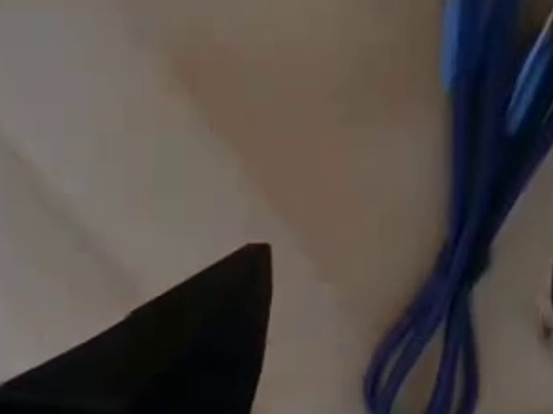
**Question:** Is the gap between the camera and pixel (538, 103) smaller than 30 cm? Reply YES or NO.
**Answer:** YES

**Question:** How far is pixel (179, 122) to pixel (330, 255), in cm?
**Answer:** about 5 cm

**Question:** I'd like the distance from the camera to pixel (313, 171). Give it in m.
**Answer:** about 0.15 m

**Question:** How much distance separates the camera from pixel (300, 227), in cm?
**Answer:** about 16 cm

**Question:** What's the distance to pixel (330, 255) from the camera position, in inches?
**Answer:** about 7 in

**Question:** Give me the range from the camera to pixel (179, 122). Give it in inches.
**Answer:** about 6 in

